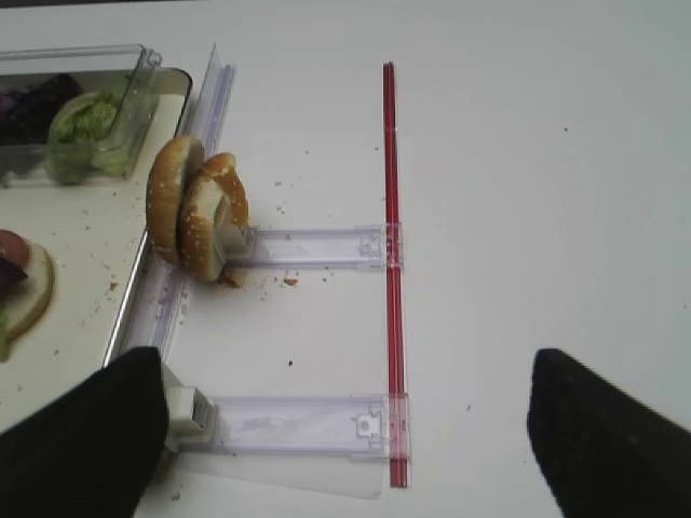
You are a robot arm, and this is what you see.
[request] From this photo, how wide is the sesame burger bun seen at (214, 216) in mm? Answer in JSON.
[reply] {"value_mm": 47}
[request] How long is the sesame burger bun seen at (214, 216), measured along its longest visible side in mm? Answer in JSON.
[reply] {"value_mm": 87}
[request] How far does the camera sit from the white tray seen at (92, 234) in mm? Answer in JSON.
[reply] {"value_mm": 428}
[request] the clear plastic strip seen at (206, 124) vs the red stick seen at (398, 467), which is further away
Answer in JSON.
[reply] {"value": "clear plastic strip"}
